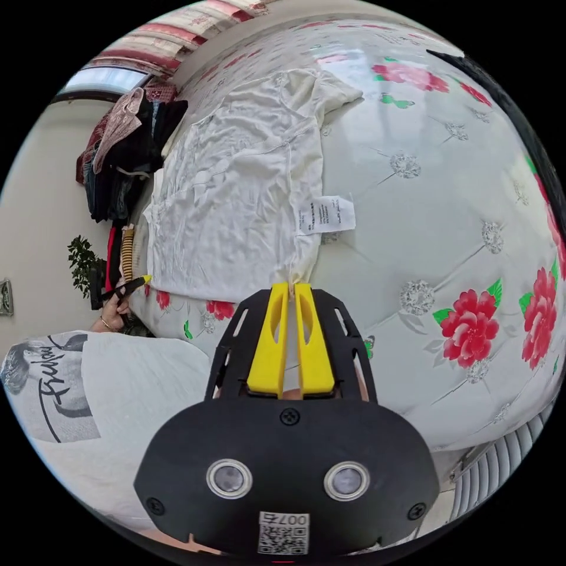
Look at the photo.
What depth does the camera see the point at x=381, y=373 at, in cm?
15.1 centimetres.
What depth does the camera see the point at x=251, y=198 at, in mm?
222 millimetres.
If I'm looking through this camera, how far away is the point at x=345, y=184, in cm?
16.0 centimetres.
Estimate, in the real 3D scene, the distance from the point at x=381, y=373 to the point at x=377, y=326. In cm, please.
5.5 centimetres.
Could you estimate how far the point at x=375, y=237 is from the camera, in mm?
151 millimetres.
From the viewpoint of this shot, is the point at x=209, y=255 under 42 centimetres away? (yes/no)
Yes.
